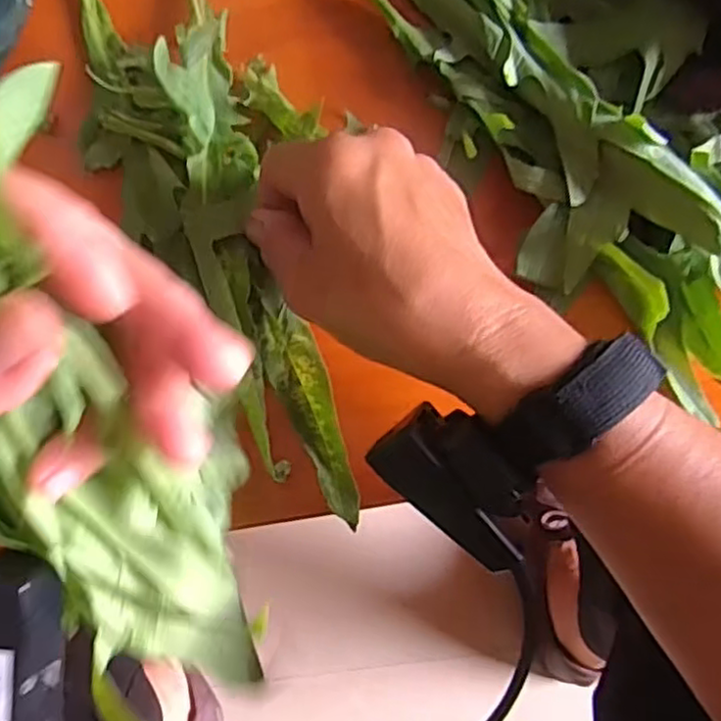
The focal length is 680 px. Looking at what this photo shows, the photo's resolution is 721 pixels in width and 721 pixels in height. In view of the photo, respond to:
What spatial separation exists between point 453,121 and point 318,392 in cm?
15.1

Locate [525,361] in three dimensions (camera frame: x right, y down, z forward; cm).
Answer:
(5.5, 0.2, 24.7)

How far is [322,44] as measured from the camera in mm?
389

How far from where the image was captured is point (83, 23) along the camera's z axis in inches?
14.88

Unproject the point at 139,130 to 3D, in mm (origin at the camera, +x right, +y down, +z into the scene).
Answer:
(-113, -114, 353)

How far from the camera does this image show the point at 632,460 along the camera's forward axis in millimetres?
243

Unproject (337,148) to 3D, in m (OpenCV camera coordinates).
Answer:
(-0.010, -0.075, 0.262)

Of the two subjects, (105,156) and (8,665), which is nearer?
(8,665)

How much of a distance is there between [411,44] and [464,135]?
5.5 cm

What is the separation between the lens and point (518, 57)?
1.172ft

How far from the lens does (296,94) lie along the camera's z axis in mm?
380

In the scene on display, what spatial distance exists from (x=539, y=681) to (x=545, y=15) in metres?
0.607

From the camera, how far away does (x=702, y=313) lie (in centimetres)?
34.3

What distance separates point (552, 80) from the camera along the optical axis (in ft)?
1.150

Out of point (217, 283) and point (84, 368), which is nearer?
point (84, 368)

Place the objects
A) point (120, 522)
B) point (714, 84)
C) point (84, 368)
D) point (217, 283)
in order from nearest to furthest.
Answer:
point (84, 368), point (120, 522), point (217, 283), point (714, 84)

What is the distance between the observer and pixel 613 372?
0.245 metres

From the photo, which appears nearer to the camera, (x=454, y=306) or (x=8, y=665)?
(x=8, y=665)

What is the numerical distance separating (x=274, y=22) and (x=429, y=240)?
20.2cm

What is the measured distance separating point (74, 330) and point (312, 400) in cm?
18.5

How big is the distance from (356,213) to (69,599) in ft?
0.540

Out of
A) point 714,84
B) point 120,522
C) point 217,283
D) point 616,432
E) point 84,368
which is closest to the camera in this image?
point 84,368

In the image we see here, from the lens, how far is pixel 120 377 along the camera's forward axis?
0.567ft
